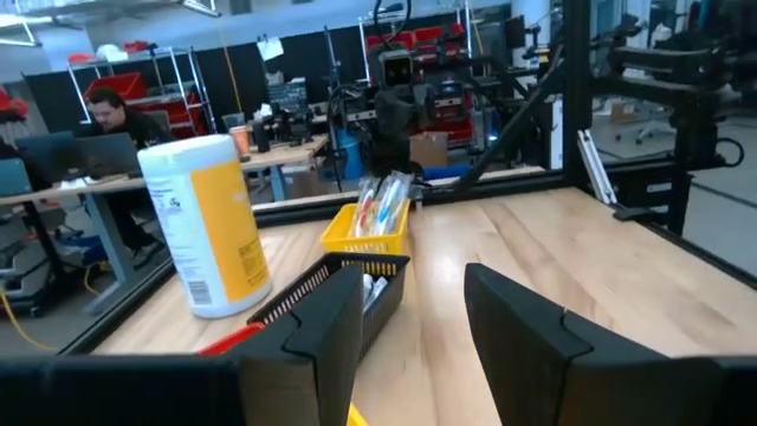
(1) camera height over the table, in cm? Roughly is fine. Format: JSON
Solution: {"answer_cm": 26}
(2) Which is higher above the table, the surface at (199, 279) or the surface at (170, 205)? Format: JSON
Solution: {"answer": "surface at (170, 205)"}
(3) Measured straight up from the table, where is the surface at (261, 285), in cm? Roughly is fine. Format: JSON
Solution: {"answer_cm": 2}
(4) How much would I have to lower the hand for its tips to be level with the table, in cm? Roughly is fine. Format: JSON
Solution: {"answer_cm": 20}
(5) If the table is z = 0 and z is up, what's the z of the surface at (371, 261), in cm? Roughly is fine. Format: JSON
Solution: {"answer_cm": 4}
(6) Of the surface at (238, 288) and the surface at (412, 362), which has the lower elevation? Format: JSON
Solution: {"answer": "surface at (412, 362)"}
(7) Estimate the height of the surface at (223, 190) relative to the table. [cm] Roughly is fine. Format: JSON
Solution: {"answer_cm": 15}
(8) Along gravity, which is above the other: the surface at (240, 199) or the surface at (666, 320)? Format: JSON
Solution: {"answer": "surface at (240, 199)"}
